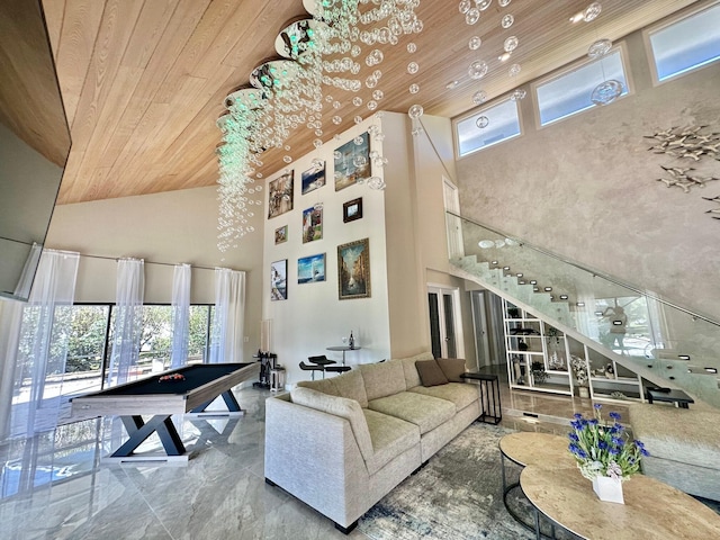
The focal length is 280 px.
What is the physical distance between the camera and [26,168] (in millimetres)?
1603

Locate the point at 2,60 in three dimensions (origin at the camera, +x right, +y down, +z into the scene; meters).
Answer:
(-1.45, -0.85, 1.15)

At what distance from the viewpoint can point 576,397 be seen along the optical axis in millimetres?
5434

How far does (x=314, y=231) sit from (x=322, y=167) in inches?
57.4

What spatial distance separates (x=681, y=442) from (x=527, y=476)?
5.60ft

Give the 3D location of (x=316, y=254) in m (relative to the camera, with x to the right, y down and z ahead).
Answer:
(-0.96, -0.34, 6.30)

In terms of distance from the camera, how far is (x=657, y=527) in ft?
5.06

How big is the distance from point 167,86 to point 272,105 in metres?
1.21

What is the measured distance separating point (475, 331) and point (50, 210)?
25.6ft

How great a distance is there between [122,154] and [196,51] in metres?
2.42

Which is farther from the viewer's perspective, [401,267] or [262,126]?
[401,267]

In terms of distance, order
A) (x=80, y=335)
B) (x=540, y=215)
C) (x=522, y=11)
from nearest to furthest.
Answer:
(x=522, y=11)
(x=80, y=335)
(x=540, y=215)

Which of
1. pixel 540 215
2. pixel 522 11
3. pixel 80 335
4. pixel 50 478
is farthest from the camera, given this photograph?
pixel 540 215

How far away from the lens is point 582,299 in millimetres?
4953

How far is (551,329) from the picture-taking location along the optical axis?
607 centimetres

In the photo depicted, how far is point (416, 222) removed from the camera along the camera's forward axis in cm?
558

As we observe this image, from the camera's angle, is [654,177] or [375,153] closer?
[375,153]

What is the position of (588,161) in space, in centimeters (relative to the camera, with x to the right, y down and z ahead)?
(488, -232, 607)

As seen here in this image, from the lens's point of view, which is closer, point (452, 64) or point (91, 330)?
point (452, 64)

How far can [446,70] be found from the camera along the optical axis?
14.4 ft

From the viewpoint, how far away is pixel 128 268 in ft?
18.1

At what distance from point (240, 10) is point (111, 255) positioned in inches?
207

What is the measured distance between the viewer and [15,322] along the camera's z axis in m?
4.16
